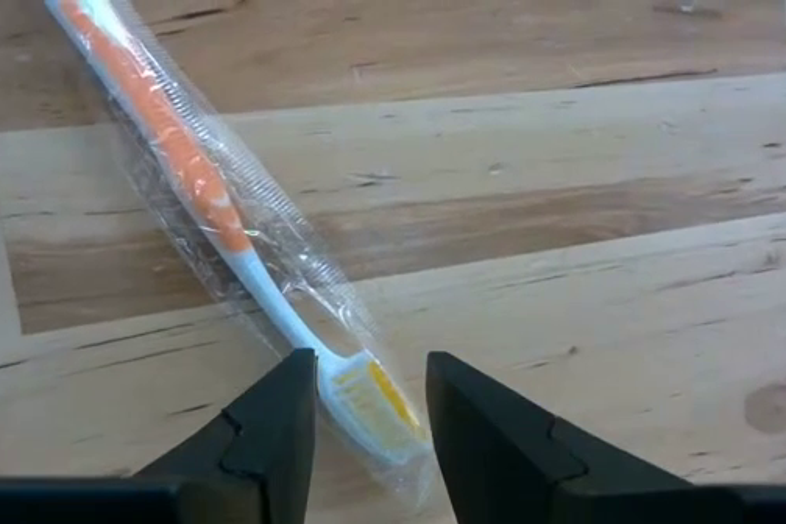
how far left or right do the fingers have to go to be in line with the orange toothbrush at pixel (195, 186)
3.8cm to the left.
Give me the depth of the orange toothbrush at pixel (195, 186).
About 11.0cm from the camera.
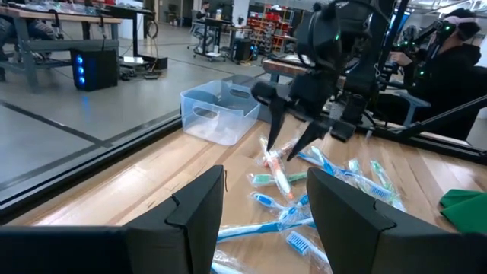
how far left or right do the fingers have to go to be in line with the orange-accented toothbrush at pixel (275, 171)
4.3cm to the right.
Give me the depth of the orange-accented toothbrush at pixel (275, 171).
About 43.1cm from the camera.
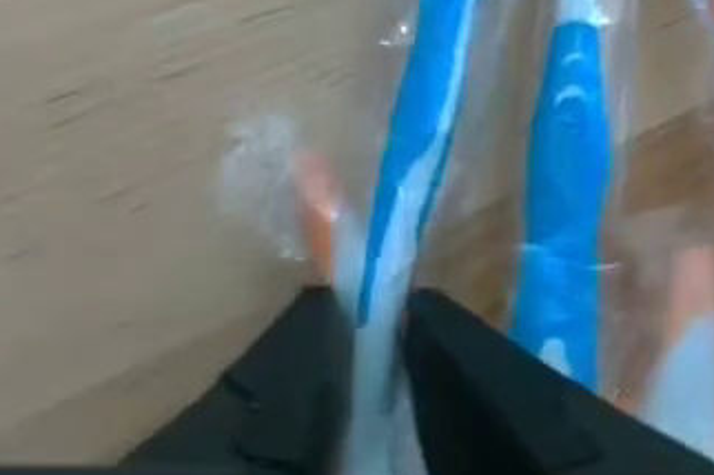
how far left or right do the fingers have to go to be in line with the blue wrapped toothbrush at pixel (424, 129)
0.8cm to the right.
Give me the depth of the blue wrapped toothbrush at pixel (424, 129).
About 10.6cm from the camera.
